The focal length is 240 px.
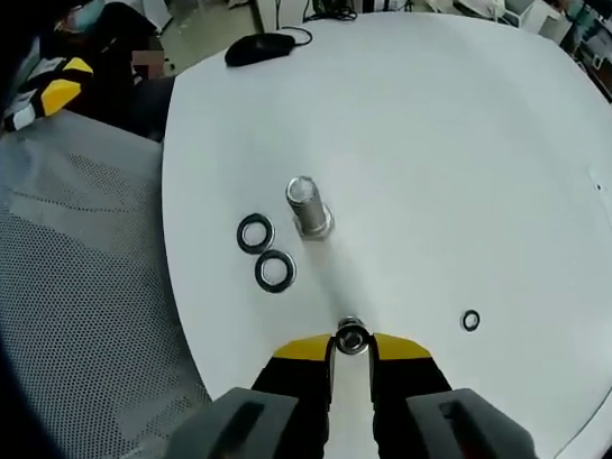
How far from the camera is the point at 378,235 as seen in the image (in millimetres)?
191

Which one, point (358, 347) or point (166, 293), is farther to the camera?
point (166, 293)

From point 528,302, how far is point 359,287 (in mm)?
173

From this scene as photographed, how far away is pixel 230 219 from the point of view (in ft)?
0.718

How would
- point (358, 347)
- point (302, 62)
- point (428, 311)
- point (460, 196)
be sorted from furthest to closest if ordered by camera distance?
1. point (302, 62)
2. point (460, 196)
3. point (428, 311)
4. point (358, 347)

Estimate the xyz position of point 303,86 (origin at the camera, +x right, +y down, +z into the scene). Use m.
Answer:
(-0.009, -0.177, 0.258)

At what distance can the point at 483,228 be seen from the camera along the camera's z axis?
17.5cm

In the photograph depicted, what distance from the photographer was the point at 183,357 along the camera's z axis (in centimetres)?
20.6

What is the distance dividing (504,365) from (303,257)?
0.217m

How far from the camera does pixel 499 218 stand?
17.4 cm

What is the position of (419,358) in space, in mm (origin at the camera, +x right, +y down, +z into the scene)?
(42, 50, 74)

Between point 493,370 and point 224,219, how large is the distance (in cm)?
29.3

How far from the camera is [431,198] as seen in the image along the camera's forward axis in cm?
19.2

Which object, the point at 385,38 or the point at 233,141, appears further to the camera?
the point at 385,38

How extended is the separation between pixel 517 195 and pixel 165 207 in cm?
39.0

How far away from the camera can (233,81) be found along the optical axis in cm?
28.8

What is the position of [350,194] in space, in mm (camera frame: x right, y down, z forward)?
(39, -31, 205)

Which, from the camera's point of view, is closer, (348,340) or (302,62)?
(348,340)

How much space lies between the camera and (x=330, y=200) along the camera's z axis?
0.207 metres

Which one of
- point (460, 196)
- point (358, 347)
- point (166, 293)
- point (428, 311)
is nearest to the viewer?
point (358, 347)

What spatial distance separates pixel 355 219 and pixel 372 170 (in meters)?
0.052

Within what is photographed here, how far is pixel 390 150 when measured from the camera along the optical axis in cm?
21.2

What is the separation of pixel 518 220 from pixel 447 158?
0.331 ft
